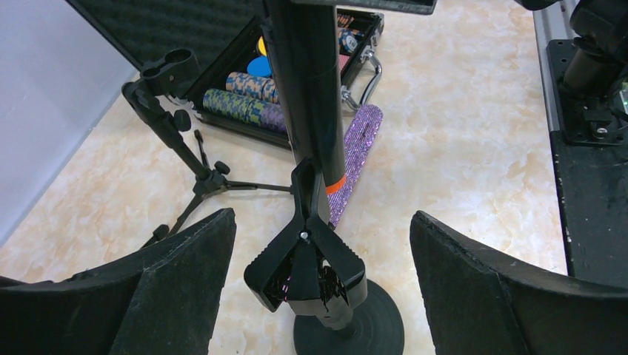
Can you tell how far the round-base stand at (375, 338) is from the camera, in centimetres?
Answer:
30.6 cm
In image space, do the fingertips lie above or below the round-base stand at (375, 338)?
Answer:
above
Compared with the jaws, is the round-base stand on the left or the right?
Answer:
right
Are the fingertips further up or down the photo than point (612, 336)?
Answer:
up
